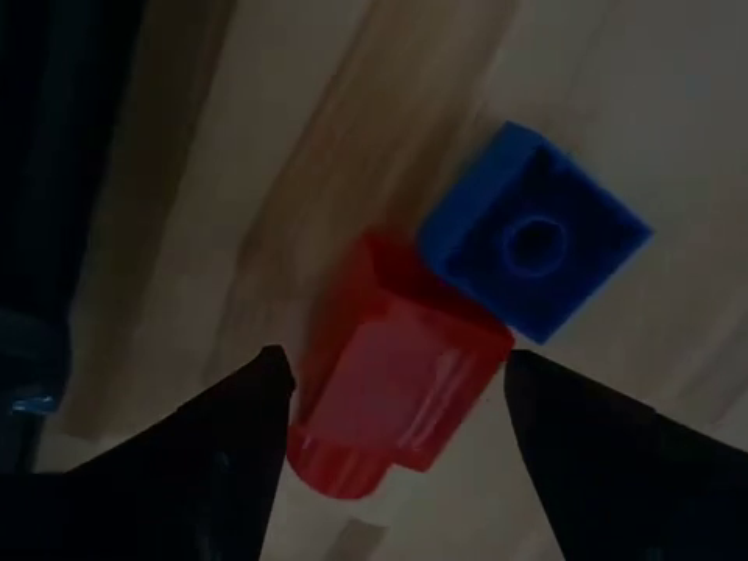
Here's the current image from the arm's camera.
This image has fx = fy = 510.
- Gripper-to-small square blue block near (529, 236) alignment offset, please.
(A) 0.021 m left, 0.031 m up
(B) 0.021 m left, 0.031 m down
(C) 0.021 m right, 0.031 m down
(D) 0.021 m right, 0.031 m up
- D
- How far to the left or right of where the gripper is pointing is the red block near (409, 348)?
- 0.002 m left
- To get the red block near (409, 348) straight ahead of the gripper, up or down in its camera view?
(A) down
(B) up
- B
